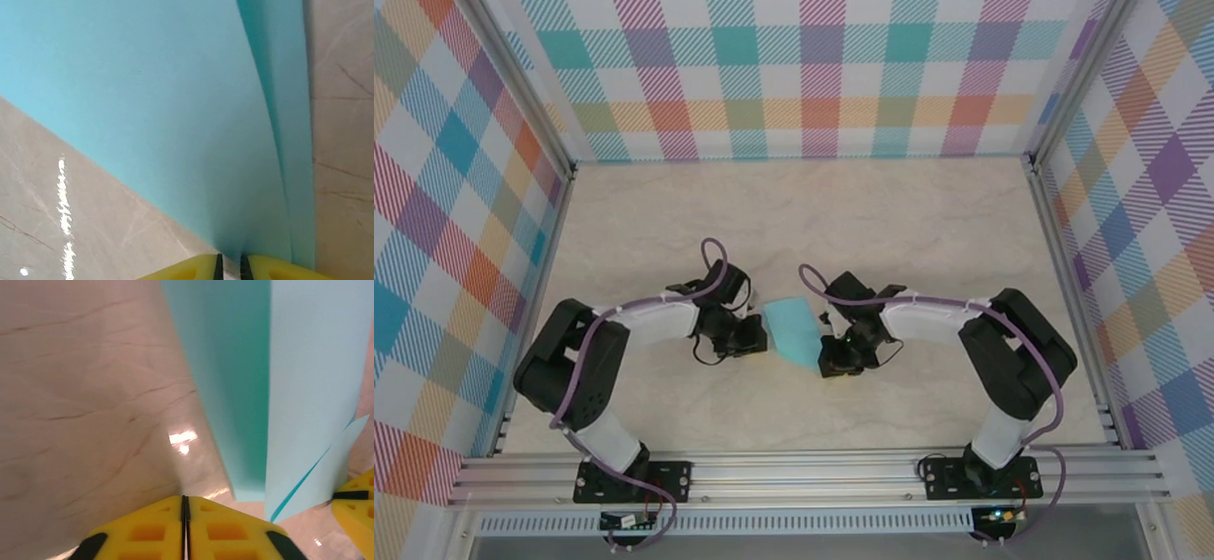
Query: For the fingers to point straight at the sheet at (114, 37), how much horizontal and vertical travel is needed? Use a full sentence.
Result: The planar move that aligns the end effector with the sheet at (114, 37) is 0.9 inches to the left and 2.2 inches up.
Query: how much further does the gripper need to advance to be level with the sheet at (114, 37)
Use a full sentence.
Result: Along the tool axis, the sheet at (114, 37) sits beyond the tool tip by 0.2 inches.
